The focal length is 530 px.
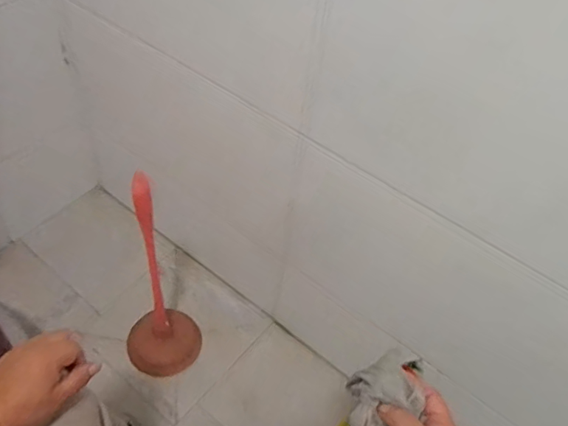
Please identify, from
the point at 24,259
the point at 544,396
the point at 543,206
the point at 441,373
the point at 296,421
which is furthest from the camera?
the point at 24,259

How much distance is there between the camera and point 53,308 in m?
1.041

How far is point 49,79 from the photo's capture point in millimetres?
1039

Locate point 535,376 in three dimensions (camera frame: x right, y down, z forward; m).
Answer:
(0.328, 0.215, 0.702)

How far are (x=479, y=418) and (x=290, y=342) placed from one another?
386mm

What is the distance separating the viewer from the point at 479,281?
2.371 ft

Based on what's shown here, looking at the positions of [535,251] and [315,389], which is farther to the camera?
[315,389]

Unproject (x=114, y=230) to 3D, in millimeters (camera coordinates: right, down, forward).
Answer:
(-368, 38, 1122)

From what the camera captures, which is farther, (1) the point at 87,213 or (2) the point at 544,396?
(1) the point at 87,213

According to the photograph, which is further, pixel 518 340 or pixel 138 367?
pixel 138 367

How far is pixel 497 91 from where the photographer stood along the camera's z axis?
595mm

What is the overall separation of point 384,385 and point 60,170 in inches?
36.99

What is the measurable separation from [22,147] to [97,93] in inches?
7.59

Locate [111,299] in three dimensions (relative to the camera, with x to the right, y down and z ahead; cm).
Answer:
(-35.7, 17.9, 106.4)

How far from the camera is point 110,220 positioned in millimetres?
1135

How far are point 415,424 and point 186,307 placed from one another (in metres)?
0.720

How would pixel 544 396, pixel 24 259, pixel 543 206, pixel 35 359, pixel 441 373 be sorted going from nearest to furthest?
1. pixel 35 359
2. pixel 543 206
3. pixel 544 396
4. pixel 441 373
5. pixel 24 259

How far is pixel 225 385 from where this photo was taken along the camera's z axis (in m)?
0.996

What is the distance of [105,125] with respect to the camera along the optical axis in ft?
3.891

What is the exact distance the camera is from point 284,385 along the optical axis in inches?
39.21

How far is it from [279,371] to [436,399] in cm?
56.2

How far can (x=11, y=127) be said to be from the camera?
3.385 feet

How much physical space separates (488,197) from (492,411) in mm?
322
